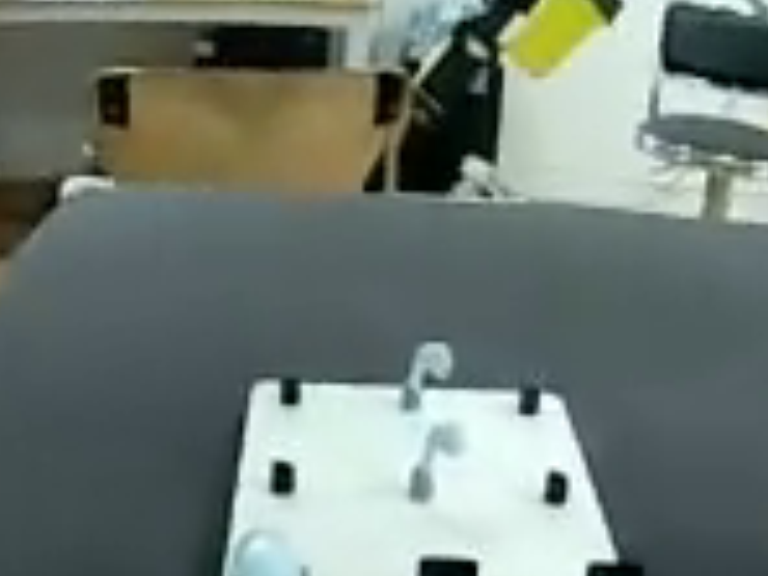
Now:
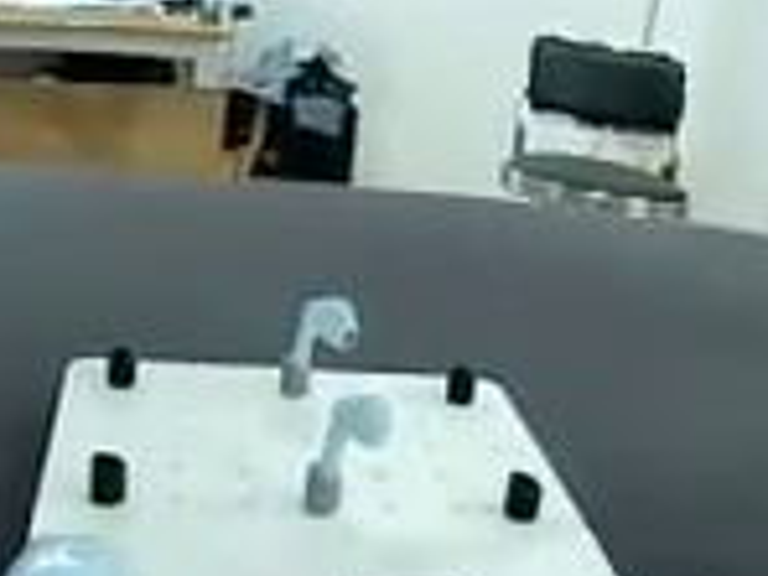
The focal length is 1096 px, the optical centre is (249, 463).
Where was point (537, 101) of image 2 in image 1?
[670, 63]
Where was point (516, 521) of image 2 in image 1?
[549, 505]
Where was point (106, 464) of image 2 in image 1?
[281, 468]
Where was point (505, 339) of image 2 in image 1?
[582, 352]
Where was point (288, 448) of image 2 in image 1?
[401, 453]
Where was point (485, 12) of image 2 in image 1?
out of view
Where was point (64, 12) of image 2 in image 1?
out of view
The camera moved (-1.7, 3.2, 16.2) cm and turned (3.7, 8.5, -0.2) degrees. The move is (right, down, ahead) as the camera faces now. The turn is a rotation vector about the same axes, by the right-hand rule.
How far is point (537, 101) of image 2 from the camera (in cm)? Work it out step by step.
Same point in image 1: (670, 63)
Lens distortion: too large to triangulate
Depth ≈ 200.6 cm
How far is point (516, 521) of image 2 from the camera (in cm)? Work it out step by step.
Same point in image 1: (549, 505)
Lens distortion: too large to triangulate
Depth ≈ 31.4 cm
